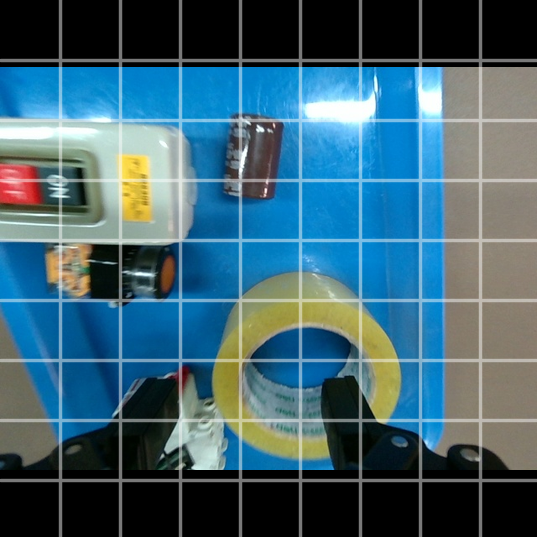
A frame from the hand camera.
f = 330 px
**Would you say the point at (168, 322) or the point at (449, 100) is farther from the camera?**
It's the point at (168, 322).

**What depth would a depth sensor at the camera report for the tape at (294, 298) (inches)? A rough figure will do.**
The tape at (294, 298) sits about 7 inches away.

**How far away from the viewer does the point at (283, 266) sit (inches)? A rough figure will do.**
I'd say 9 inches.

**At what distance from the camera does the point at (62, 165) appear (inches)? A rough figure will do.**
It's about 6 inches away.

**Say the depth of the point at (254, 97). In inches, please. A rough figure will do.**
Depth: 7 inches.

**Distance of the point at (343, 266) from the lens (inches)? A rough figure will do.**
9 inches.

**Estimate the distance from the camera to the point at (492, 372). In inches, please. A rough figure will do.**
Around 10 inches.

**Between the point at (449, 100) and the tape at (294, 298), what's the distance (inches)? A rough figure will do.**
Roughly 6 inches.

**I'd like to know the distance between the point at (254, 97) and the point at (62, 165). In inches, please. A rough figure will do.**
Straight line: 4 inches.

